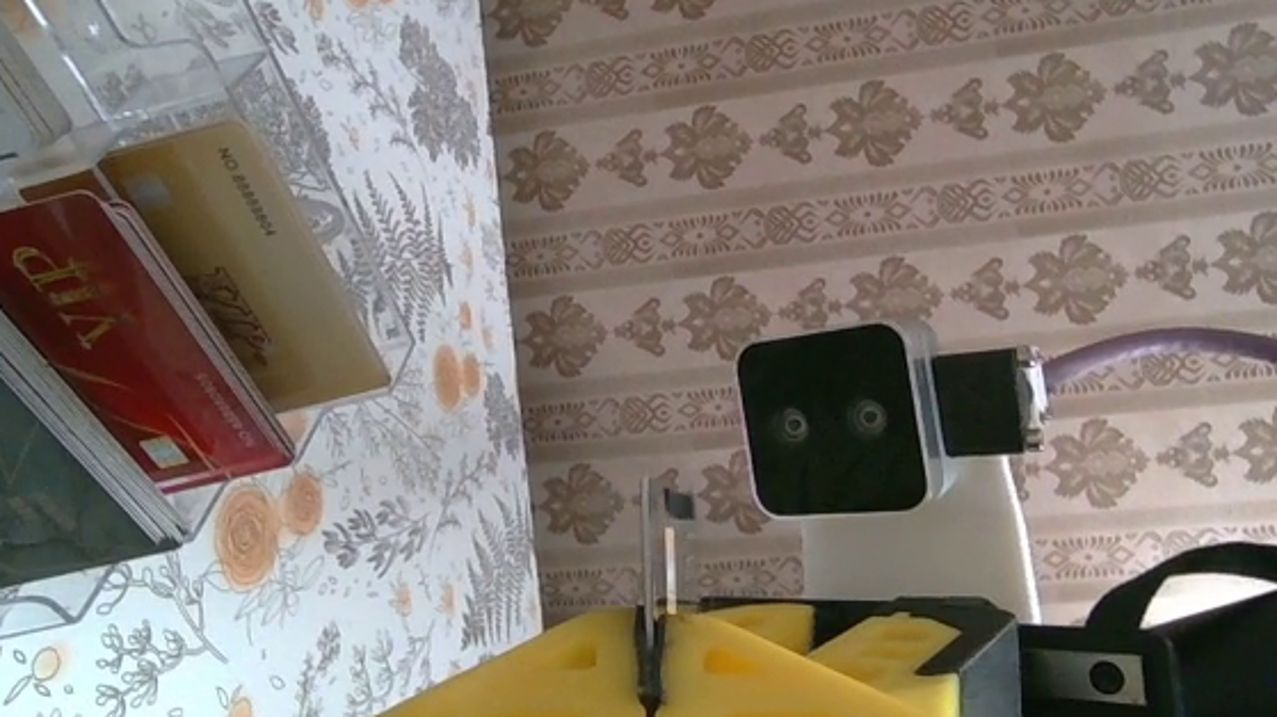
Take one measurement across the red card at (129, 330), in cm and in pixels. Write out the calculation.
Real span ≈ 8.8 cm
Edges: (19, 208), (256, 471)
Span in pixels = √((256 - 19)² + (471 - 208)²) = 354 px
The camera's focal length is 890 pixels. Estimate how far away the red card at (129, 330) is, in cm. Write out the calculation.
Depth = focal length · real span / span in pixels = 890 · 8.8 / 354 = 22.1 cm
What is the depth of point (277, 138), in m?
0.384
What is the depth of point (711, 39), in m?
0.725
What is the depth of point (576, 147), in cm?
74.9
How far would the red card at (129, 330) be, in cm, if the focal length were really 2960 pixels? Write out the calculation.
Depth = focal length · real span / span in pixels = 2960 · 8.8 / 354 = 73.6 cm
